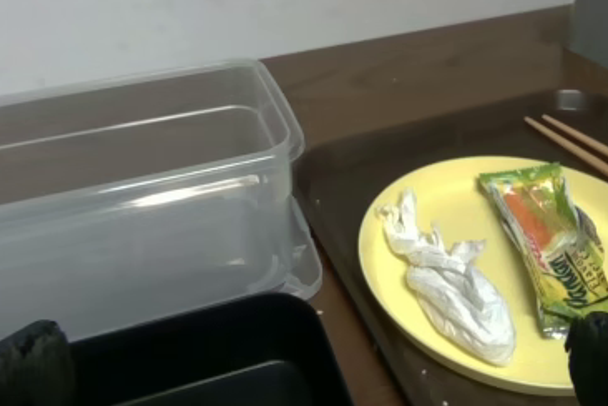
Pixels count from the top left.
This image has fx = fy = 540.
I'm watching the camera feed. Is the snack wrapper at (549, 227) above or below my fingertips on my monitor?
The snack wrapper at (549, 227) appears above the fingertips in the photo.

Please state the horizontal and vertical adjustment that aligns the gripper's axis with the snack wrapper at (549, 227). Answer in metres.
Go 0.149 m right and 0.121 m down.

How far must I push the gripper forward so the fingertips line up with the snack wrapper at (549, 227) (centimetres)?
21.7 cm more.

